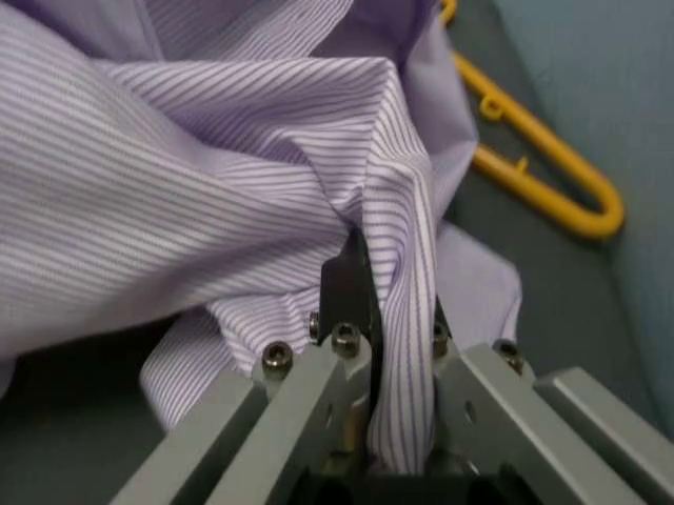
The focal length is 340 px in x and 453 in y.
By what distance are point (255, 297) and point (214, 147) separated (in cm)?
4.6

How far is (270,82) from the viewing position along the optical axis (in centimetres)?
12.3

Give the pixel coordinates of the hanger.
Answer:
(558, 153)

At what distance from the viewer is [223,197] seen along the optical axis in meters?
0.116

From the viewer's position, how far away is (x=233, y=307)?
0.435 feet

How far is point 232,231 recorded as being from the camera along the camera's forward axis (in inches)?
4.74

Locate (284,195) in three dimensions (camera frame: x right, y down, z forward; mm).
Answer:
(-18, -17, 126)

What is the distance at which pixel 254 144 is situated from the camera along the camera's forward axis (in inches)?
5.09

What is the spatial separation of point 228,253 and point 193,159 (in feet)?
0.089

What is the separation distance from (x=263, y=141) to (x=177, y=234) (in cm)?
4.0

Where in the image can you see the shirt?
[211,189]

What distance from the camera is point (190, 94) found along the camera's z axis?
0.117 meters

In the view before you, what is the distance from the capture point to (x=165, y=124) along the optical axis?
11.5 cm

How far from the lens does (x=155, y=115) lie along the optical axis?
114 mm

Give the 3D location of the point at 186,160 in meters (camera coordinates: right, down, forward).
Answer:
(-0.049, -0.024, 0.114)

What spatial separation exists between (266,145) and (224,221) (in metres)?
0.028
